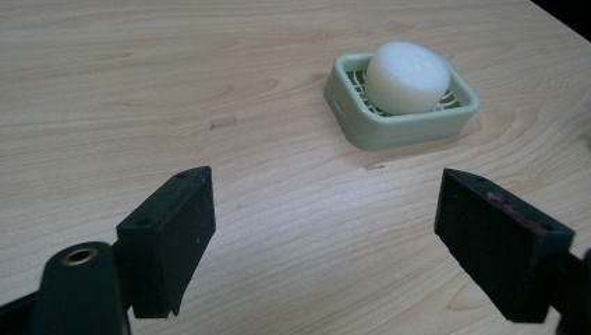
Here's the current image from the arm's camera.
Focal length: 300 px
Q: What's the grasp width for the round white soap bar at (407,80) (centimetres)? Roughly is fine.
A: 6cm
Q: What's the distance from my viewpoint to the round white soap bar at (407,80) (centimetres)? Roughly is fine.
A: 23cm
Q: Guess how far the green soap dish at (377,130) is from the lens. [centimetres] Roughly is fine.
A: 23cm
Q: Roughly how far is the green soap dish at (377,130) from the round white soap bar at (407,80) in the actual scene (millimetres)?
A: 45mm
